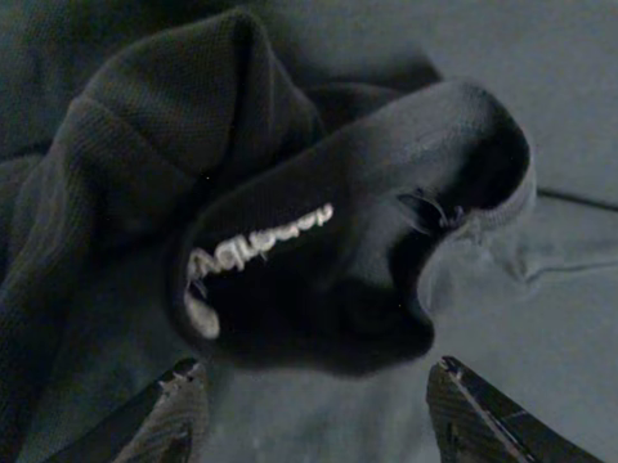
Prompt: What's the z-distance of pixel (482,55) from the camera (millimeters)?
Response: 191 mm

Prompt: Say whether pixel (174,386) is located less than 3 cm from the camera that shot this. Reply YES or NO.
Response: NO

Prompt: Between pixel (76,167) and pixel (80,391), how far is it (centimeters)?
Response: 7 cm

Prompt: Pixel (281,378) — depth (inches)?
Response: 6 in

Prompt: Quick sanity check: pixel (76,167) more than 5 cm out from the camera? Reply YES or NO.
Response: YES

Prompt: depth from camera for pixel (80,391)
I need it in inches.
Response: 5 in

